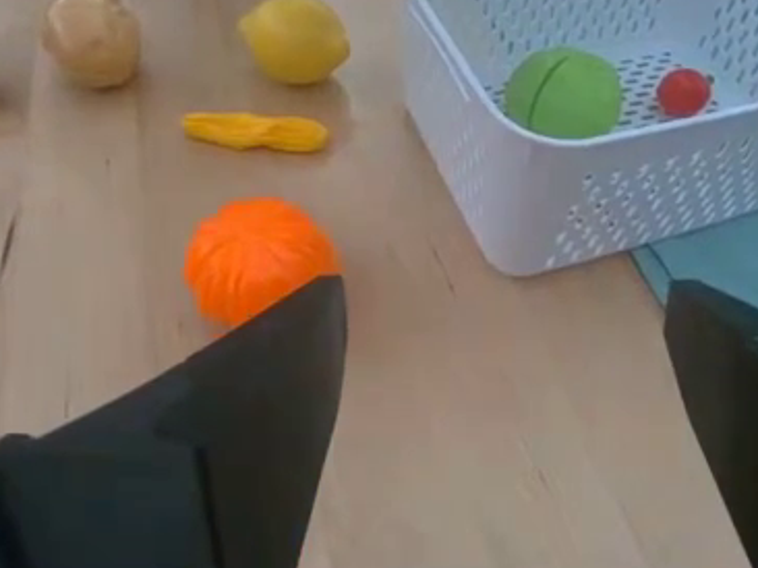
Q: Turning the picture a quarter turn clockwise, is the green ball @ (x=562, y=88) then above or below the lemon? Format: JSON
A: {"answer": "below"}
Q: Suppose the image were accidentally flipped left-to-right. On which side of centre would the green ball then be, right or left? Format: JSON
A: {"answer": "left"}
